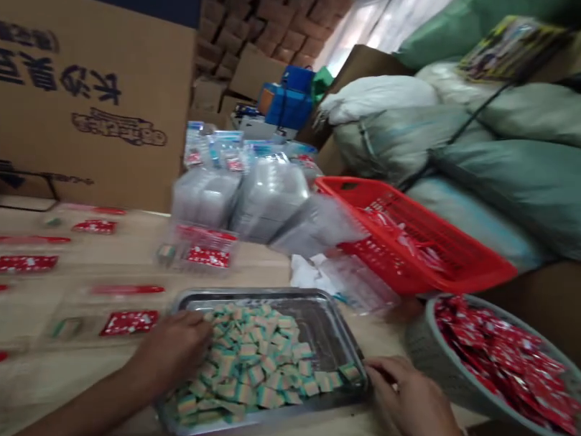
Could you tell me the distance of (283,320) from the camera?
0.41 meters

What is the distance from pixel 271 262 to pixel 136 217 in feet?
1.11

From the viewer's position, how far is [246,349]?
33.0 cm

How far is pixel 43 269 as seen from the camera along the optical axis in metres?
0.32

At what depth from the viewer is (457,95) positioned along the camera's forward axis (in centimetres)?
90.5

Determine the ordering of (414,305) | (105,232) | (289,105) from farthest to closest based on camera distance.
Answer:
1. (289,105)
2. (414,305)
3. (105,232)

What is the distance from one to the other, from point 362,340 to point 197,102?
3112 mm

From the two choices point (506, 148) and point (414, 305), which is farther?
point (506, 148)

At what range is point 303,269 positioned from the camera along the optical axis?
50.8 centimetres

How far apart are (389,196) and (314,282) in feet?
1.75

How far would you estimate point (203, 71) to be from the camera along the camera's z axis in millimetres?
2432

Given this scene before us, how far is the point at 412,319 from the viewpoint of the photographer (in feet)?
1.74

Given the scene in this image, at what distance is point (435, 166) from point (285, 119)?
3.737ft

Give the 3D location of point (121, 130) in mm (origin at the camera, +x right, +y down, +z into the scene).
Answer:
(-274, -189, 321)

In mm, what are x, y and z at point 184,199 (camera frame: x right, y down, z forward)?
(-202, -47, 407)

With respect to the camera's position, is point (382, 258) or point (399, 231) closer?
point (382, 258)

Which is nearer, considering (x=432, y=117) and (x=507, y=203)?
(x=507, y=203)

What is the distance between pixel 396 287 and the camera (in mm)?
545

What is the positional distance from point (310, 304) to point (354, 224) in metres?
0.24

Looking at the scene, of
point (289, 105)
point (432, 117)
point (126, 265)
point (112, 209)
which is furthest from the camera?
point (289, 105)

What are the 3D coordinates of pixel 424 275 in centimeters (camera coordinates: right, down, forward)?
(23.1, 13.3, 45.9)

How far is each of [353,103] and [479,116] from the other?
516 mm

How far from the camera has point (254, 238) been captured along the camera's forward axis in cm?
53.8
